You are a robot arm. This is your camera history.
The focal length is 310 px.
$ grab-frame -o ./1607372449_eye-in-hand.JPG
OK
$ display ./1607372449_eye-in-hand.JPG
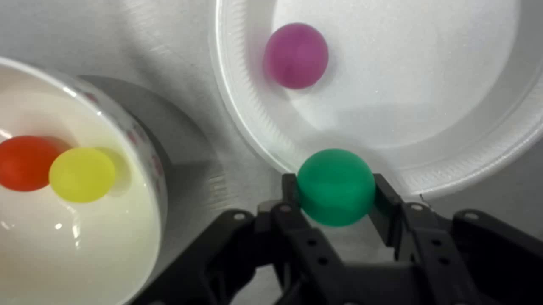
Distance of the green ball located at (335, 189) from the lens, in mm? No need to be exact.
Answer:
147 mm
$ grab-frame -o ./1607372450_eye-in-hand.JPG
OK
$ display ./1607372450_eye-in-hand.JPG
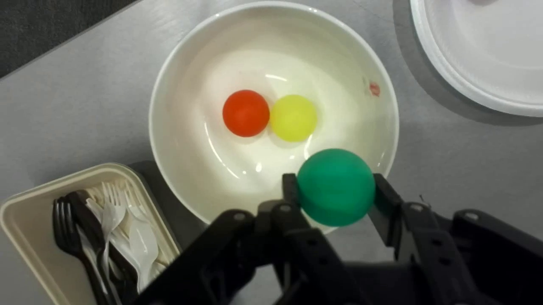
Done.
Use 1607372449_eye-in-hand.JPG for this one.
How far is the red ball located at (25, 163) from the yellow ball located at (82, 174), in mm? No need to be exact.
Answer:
37 mm
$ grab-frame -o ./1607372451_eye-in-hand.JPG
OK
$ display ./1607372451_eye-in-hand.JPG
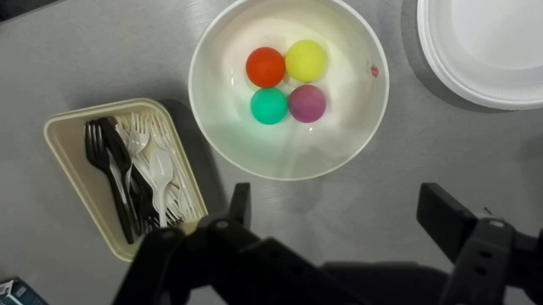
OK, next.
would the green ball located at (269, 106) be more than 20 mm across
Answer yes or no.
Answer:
yes
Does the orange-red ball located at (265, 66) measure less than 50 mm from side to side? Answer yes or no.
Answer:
yes
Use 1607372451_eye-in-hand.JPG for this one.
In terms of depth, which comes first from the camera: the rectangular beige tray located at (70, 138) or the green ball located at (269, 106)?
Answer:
the green ball
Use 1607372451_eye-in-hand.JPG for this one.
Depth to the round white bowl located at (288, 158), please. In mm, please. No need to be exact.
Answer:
341 mm
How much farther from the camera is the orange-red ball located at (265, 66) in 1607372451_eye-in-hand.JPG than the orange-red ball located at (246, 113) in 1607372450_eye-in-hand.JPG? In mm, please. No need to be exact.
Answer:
50 mm
